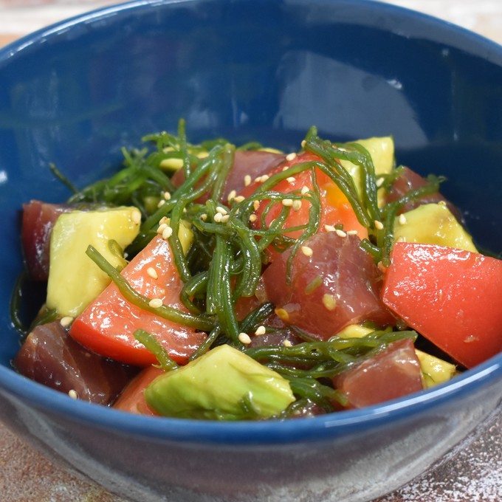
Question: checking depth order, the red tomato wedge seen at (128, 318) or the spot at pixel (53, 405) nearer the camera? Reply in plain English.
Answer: Of the red tomato wedge seen at (128, 318) and the spot at pixel (53, 405), the one in front from the camera's view is the spot at pixel (53, 405).

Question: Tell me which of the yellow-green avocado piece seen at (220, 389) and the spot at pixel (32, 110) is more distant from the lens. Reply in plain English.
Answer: Depth comparison of the yellow-green avocado piece seen at (220, 389) and the spot at pixel (32, 110): the farther is the spot at pixel (32, 110).

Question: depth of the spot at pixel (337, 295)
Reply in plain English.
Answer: From the lens, the spot at pixel (337, 295) is about 23.3 cm away.

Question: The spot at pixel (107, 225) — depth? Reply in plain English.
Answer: The camera sees the spot at pixel (107, 225) at a depth of 26.3 cm.

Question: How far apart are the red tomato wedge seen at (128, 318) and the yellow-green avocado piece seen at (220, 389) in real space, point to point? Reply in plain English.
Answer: The direct distance between the red tomato wedge seen at (128, 318) and the yellow-green avocado piece seen at (220, 389) works out to 4.0 cm.

